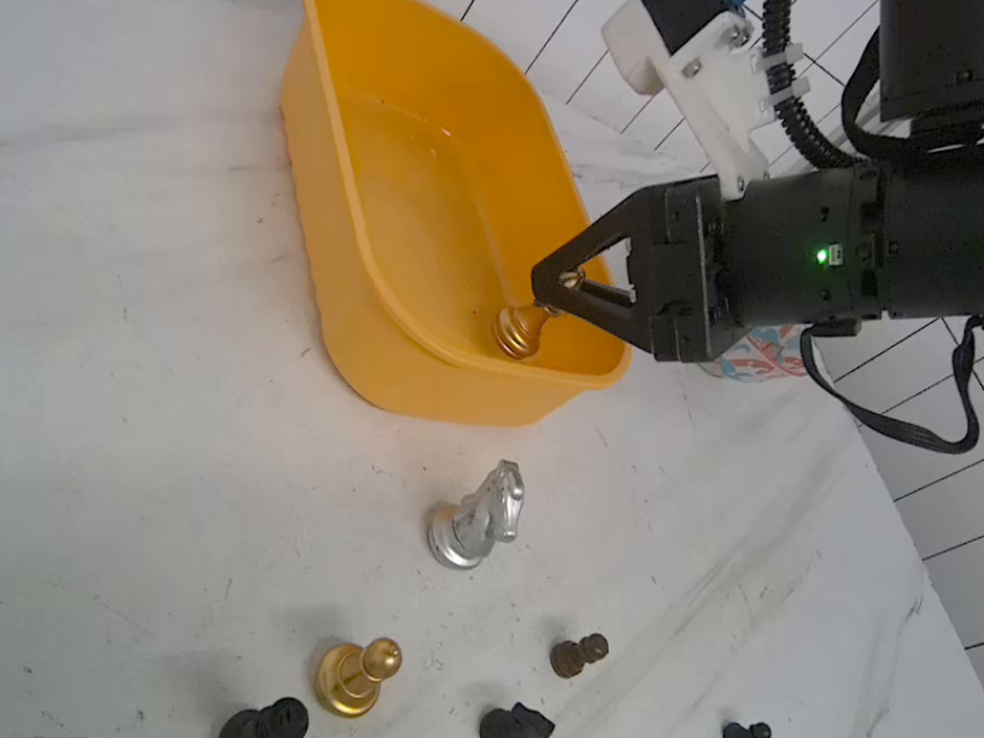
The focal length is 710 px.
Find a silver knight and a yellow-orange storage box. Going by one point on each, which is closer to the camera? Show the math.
Silver knight: at (480, 518), depth ≈ 30.6 cm
Yellow-orange storage box: at (391, 129), depth ≈ 44.2 cm
Comparison: 30.6 < 44.2
Closer: silver knight
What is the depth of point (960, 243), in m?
0.240
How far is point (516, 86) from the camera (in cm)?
44.8
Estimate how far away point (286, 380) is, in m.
0.314
